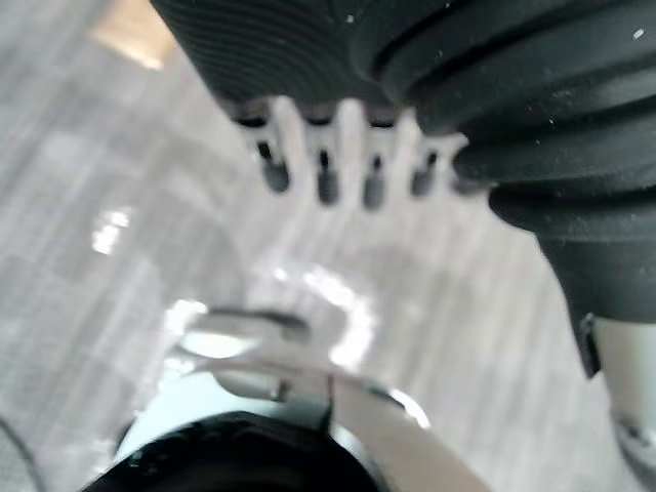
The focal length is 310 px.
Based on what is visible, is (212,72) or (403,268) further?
(403,268)

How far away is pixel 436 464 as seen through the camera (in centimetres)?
19.0

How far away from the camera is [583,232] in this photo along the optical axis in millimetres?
68

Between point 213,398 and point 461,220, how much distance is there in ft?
2.213

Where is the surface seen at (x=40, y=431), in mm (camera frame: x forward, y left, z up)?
(497, 475, -279)

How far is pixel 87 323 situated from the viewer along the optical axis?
0.526 m

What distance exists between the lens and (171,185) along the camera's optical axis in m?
0.575

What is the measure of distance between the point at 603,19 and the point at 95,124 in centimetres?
72.6

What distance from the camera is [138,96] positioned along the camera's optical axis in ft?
1.898

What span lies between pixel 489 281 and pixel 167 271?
0.686m

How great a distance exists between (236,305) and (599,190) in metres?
0.577

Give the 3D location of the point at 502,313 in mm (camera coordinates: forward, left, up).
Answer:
(735, -395, -132)

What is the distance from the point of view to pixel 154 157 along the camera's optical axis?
0.574 meters

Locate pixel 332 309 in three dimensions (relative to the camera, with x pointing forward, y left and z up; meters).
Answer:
(0.624, 0.006, -0.105)

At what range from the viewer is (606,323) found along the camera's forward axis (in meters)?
0.120

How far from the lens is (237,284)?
0.583 m

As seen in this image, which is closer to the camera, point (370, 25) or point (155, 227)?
point (370, 25)

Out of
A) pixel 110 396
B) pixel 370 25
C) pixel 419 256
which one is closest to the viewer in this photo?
pixel 370 25

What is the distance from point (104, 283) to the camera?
1.761ft

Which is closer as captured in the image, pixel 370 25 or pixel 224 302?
pixel 370 25

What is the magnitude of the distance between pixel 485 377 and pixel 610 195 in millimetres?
762

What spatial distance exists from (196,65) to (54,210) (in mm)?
627

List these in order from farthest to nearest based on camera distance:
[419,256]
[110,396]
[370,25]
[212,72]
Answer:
[419,256] → [110,396] → [212,72] → [370,25]
